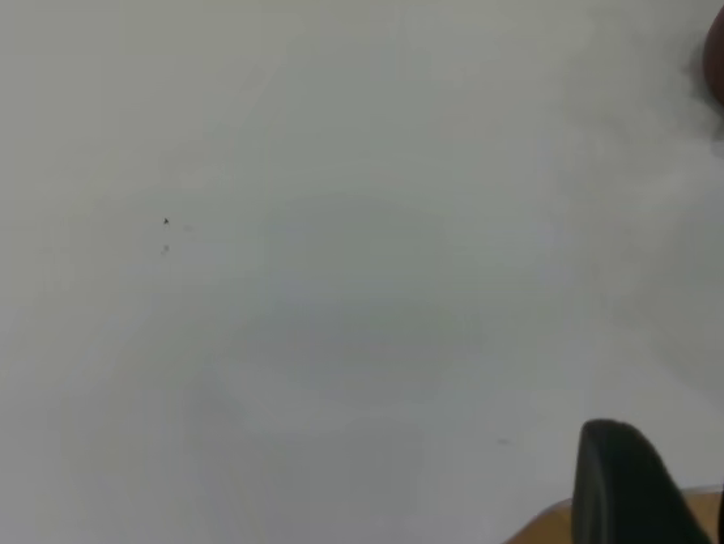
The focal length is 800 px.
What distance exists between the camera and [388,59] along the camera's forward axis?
60.7 cm

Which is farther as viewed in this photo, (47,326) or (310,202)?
(310,202)

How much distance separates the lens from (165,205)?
0.55 metres

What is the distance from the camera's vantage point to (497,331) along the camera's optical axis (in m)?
0.50

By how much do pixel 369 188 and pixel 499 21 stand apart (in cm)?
18.2

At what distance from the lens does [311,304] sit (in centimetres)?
51.4

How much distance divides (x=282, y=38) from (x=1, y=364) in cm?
30.8

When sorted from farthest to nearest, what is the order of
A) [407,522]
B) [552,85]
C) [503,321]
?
1. [552,85]
2. [503,321]
3. [407,522]

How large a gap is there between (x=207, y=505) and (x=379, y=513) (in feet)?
0.32

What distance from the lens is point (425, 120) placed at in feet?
1.90

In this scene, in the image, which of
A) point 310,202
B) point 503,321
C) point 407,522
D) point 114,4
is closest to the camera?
point 407,522

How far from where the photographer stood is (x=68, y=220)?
1.793 ft

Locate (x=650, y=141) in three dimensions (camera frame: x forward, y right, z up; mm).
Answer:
(568, 203, 92)

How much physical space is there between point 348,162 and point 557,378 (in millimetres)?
207

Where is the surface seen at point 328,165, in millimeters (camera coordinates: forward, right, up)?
(563, -23, 75)

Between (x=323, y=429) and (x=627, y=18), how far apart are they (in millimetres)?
395

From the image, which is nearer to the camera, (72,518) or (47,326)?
(72,518)

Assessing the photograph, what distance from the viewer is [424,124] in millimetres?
578

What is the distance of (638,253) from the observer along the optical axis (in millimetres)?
527

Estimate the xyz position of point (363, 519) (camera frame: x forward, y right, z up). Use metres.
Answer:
(0.451, 0.001, -0.141)

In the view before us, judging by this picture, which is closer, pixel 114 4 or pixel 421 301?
pixel 421 301

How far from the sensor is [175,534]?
45.0 centimetres

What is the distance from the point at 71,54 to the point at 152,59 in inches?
2.40
